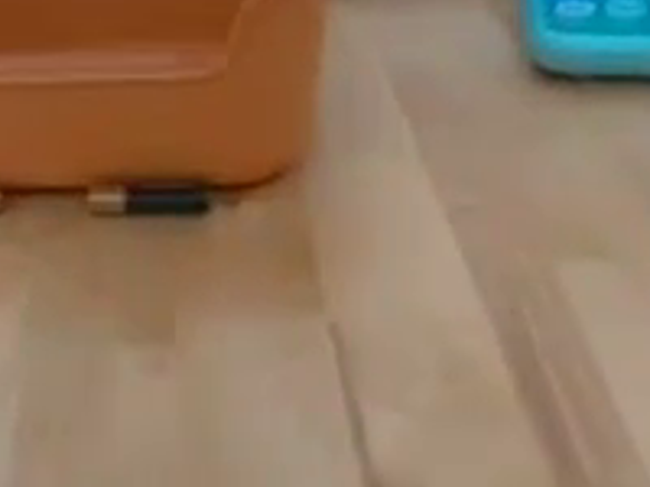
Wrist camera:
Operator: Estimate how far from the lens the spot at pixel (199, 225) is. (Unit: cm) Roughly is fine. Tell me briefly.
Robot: It's roughly 39 centimeters from the lens.
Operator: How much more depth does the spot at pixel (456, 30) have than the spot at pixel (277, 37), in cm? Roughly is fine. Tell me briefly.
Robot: by 17 centimeters
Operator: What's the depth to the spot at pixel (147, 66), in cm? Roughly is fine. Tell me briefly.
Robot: I'd estimate 48 centimeters.
